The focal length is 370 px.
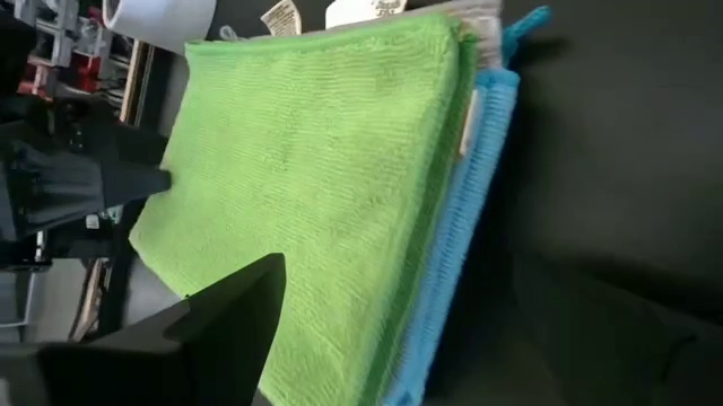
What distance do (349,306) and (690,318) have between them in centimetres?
9.4

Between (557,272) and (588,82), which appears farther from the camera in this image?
(588,82)

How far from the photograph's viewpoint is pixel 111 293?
0.480m

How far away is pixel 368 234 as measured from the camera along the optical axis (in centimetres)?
13.1

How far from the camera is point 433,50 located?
120 millimetres

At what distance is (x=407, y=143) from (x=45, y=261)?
1.631ft

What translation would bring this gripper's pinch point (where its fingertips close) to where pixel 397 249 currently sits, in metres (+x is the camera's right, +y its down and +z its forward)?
(0.001, -0.004, 0.012)

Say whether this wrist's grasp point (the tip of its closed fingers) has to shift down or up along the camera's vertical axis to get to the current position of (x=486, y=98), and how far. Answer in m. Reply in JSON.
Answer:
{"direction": "up", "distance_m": 0.054}

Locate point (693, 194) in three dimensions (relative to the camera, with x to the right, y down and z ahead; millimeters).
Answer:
(103, -3, 113)

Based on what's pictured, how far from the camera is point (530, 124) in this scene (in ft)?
0.480

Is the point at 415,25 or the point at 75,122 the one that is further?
the point at 75,122

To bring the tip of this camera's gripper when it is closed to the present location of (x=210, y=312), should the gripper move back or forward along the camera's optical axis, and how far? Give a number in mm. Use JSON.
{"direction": "back", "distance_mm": 42}

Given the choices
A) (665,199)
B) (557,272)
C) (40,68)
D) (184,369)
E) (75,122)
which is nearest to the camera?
(184,369)

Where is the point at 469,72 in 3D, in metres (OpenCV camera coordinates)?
(0.035, -0.043, 0.119)

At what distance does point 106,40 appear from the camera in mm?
1643

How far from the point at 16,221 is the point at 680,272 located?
29.0 centimetres

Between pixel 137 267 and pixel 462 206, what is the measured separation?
1.526ft

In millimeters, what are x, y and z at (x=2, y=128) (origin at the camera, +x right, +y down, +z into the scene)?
(-180, -39, 182)

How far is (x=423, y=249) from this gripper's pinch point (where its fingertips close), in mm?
19

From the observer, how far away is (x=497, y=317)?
0.150 metres

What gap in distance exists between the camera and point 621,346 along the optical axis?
0.219ft

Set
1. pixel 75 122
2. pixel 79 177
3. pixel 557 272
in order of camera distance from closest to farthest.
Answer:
pixel 557 272, pixel 79 177, pixel 75 122

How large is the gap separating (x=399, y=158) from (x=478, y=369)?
0.317 ft

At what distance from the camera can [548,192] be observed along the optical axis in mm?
141

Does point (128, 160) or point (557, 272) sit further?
point (128, 160)

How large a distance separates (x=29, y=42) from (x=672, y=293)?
0.356 metres

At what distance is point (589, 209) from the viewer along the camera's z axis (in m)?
0.132
